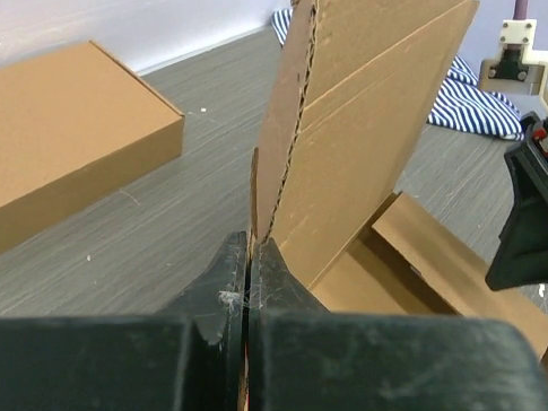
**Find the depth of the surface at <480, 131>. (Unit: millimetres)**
677

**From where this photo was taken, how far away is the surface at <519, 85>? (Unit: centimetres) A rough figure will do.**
32

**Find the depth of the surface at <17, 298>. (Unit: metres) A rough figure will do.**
0.37

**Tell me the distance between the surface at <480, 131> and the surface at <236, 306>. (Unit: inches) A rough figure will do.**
27

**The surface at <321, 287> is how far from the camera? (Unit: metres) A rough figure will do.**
0.41

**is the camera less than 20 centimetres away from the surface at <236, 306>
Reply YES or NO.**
YES

